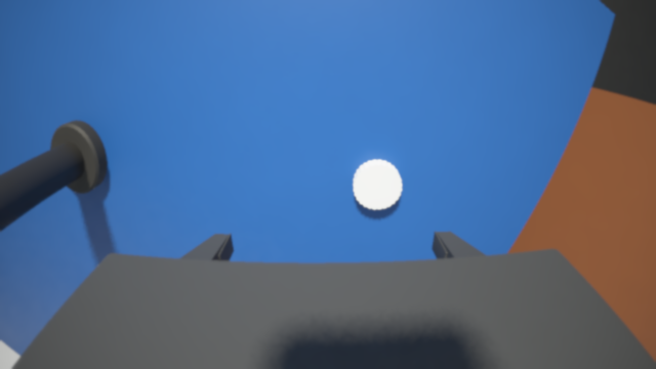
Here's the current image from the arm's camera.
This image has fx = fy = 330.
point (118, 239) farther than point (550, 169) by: 7 centimeters
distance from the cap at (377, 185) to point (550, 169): 20 centimeters
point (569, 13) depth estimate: 24 centimeters
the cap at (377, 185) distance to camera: 31 centimeters
